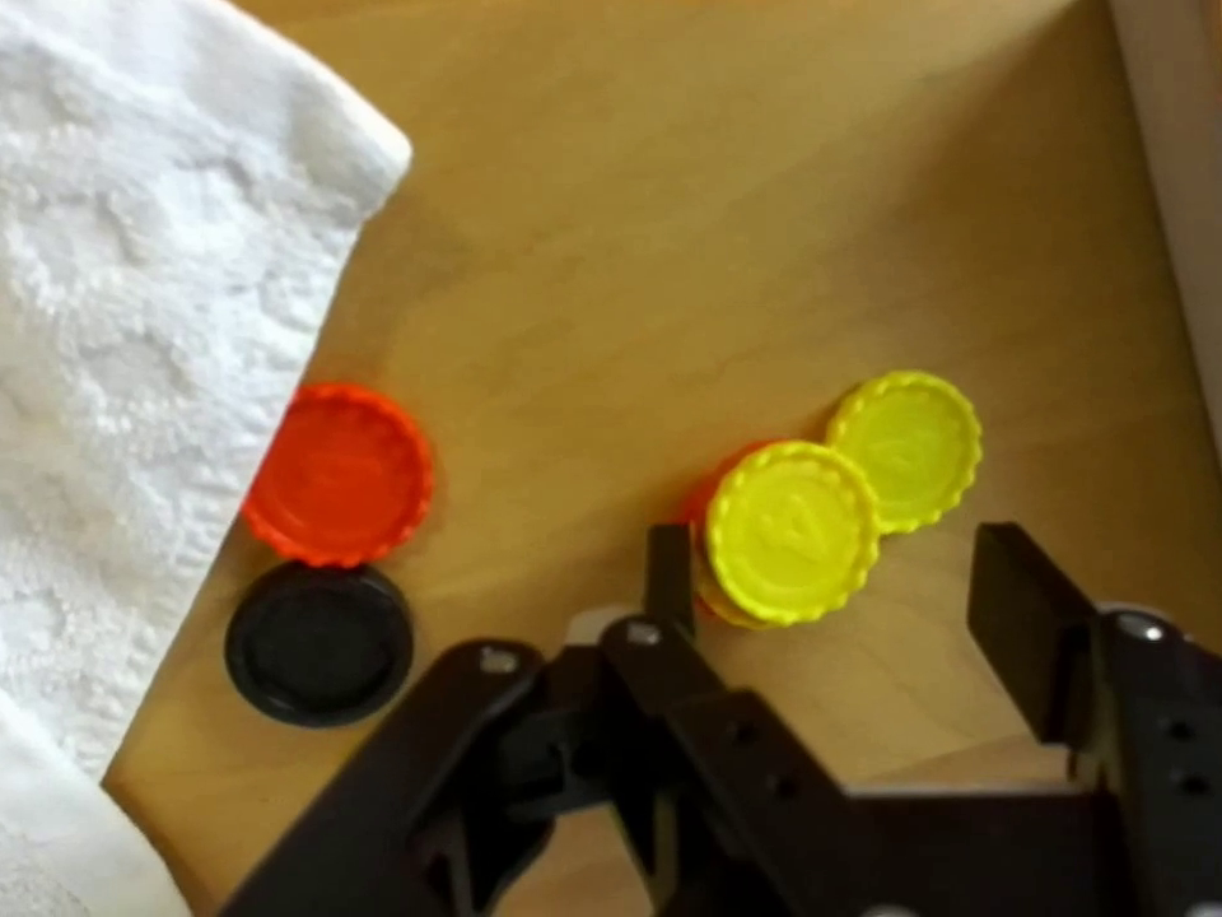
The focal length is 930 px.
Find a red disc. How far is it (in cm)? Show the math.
Position in the image: (339, 498)
Endpoints: (308, 563), (387, 399)
Size in pixels = √((387 − 308)² + (563 − 399)²) = 182 px
Actual size ≈ 3.2 cm
Distance = focal length × actual size ÷ size in pixels = 930 × 3.2 ÷ 182 = 16.4 cm
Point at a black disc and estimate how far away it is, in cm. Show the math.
Position in the image: (316, 647)
Endpoints: (225, 642), (411, 649)
Size in pixels = √((411 − 225)² + (649 − 642)²) = 186 px
Actual size ≈ 3.1 cm
Distance = focal length × actual size ÷ size in pixels = 930 × 3.1 ÷ 186 = 15.5 cm
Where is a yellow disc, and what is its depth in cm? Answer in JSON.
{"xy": [904, 428], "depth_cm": 17.6}
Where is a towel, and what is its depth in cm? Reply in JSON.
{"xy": [124, 170], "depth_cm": 11.6}
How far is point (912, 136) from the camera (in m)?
0.162
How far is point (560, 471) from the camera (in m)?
0.169
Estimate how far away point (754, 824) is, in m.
0.083
